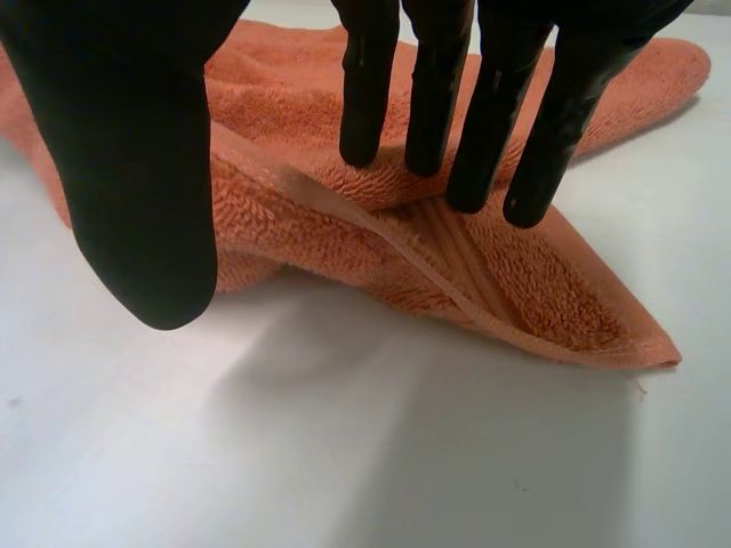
Along the camera's viewing axis, the point at column 700, row 33 is 47.6 cm out.
